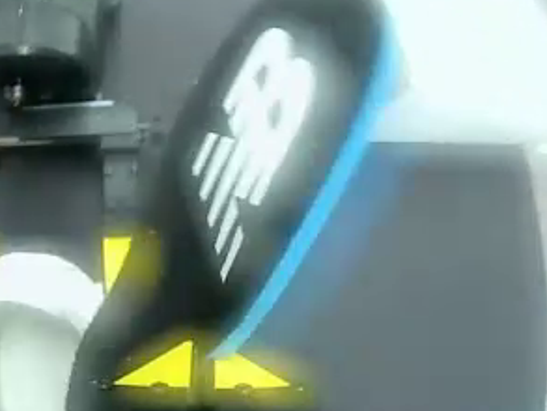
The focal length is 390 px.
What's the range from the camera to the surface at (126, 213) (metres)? About 0.212 metres from the camera.
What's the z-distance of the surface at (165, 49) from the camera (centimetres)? Roughly 28.4 centimetres from the viewpoint.
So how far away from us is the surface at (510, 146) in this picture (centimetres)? Maybe 42.9 centimetres.
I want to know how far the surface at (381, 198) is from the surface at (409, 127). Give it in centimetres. The distance is about 6.5 centimetres.
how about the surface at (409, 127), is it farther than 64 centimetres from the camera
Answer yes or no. no
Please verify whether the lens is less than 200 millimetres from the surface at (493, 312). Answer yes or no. no
